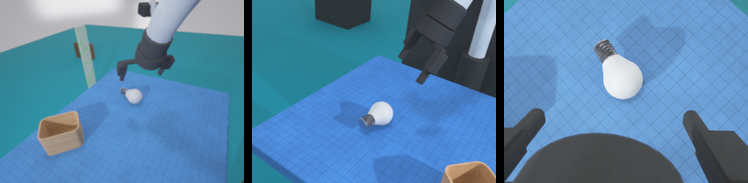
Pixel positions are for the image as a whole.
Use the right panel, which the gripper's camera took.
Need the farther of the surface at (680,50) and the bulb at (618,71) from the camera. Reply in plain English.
The surface at (680,50) is further away.
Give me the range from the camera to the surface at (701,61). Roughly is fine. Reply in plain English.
11 inches or so.
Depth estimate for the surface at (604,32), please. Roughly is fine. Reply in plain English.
It's roughly 12 inches from the lens.
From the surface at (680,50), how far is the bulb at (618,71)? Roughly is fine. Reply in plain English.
It comes to 4 inches.
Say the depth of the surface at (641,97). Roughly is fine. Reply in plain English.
Roughly 11 inches.
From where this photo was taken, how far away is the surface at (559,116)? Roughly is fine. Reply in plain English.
It's 11 inches away.
